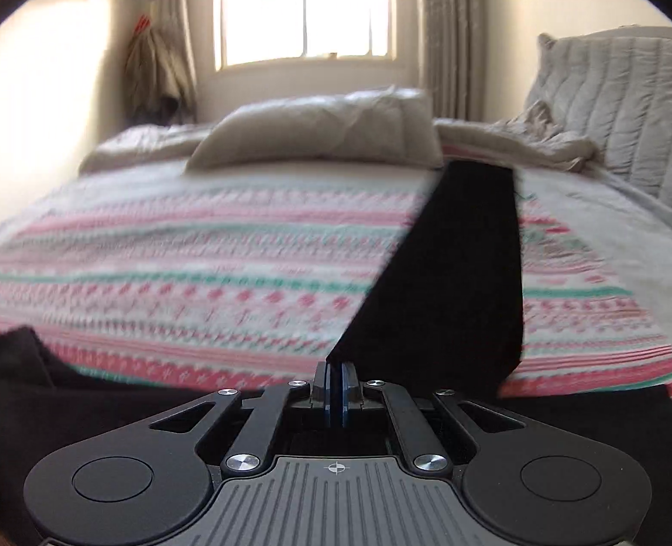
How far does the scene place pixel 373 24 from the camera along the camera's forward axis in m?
1.90

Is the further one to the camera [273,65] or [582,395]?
[273,65]

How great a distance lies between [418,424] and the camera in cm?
6.9

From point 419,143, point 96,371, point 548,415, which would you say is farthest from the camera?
point 419,143

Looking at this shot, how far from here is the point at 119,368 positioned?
186mm

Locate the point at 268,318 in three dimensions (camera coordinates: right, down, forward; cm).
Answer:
(-5.2, 3.4, 24.0)

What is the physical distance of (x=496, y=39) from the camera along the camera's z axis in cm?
159.7

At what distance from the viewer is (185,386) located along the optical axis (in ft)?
0.58

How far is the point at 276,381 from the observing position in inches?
7.33

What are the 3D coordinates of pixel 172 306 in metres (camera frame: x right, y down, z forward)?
(-0.141, 0.027, 0.249)

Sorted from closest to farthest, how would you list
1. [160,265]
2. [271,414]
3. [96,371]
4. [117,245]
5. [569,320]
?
[271,414] → [96,371] → [569,320] → [160,265] → [117,245]

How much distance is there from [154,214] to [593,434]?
59.6cm

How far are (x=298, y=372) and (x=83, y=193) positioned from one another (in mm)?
929

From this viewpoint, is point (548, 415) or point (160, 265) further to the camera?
point (160, 265)

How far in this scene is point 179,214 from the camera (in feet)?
1.48

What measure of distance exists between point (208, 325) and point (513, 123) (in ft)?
4.77

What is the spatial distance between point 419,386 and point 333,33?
2621 millimetres

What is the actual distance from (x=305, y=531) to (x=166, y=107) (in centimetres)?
252.2

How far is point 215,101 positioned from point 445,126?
1979 mm

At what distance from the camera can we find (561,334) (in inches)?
8.45

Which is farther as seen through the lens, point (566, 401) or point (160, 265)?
point (160, 265)

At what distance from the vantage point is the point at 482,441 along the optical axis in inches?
2.33

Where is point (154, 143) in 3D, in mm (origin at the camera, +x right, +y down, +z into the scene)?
(-724, -529, 1063)
